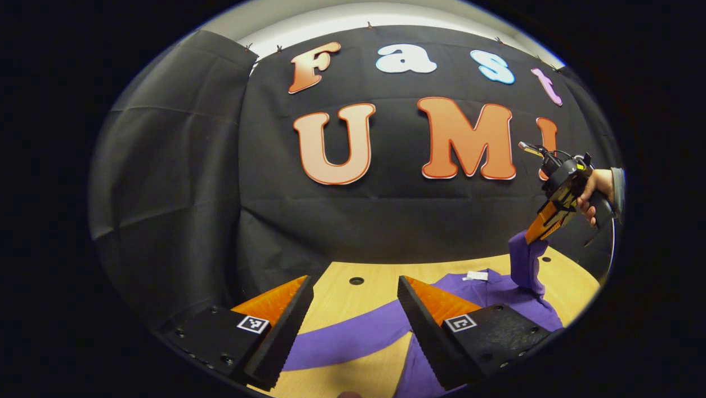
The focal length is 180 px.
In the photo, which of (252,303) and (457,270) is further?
(457,270)

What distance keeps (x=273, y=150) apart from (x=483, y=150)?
84.2 centimetres

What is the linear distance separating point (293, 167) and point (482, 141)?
0.749 m

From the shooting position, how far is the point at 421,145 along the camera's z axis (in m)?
0.562

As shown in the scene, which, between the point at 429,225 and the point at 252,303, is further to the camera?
the point at 429,225

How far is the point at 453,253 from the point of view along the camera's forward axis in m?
0.672

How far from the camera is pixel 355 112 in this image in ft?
1.936

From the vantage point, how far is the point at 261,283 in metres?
0.749

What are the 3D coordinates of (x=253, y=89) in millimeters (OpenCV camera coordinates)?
(-534, -671, 687)

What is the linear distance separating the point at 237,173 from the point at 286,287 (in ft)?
2.740

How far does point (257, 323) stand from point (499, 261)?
88.8 cm

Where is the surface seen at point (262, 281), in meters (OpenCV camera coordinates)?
(-0.466, 0.473, 0.754)

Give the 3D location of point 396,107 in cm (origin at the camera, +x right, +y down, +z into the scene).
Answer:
(15.1, -36.8, 55.4)

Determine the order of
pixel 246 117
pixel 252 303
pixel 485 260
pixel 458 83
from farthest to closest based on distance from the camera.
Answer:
1. pixel 246 117
2. pixel 485 260
3. pixel 458 83
4. pixel 252 303

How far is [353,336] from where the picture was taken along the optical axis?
31.9 centimetres

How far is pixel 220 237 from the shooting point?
613 mm

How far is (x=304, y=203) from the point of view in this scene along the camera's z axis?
2.412 ft

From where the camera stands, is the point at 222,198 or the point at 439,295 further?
the point at 222,198

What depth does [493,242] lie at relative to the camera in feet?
1.987

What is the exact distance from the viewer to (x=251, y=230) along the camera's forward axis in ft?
2.527

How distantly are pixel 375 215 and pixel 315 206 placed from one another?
0.246 metres

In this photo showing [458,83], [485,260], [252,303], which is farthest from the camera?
[485,260]

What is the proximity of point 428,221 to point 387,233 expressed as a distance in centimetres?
17.0
